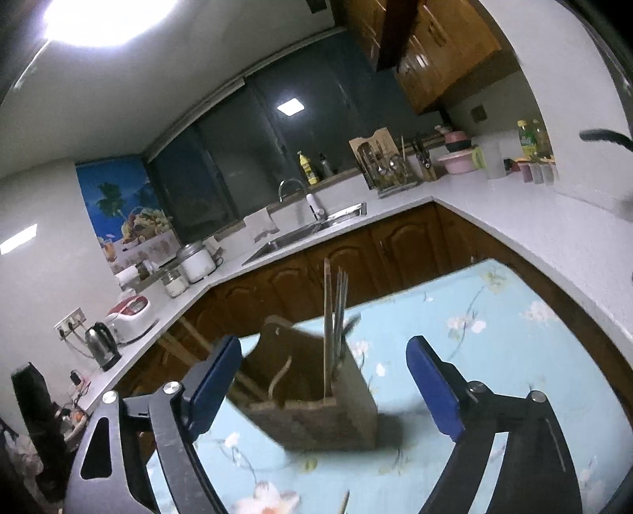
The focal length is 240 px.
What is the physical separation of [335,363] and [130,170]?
2625 millimetres

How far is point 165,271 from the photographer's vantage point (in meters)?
1.68

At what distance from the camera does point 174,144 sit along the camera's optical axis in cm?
184.7

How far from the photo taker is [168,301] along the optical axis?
63.89 inches

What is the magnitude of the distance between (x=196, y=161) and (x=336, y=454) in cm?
240.1

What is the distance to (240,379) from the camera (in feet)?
0.89

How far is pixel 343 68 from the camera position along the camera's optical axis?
141.5 centimetres

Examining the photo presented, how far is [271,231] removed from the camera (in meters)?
1.86

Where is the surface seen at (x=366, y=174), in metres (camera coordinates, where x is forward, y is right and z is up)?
(1.414, 0.276, 0.598)

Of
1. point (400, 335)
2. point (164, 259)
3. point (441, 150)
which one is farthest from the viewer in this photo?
point (164, 259)

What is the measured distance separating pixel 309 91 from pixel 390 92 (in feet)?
2.06

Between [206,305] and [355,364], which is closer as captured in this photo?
[355,364]

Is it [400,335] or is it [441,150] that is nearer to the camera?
[400,335]

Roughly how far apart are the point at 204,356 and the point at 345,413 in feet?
4.31

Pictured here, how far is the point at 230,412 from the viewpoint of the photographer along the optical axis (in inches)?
15.74

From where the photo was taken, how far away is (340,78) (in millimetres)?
1454

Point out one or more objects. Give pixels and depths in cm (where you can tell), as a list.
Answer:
- white L-shaped counter (495, 206): 59.0 cm
- rice cooker (127, 316): 96.4 cm
- kettle (100, 344)
- sink (305, 233)
- utensil rack (388, 161): 135.3 cm

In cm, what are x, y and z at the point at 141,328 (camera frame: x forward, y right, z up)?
(103.1, -98.1, -31.2)
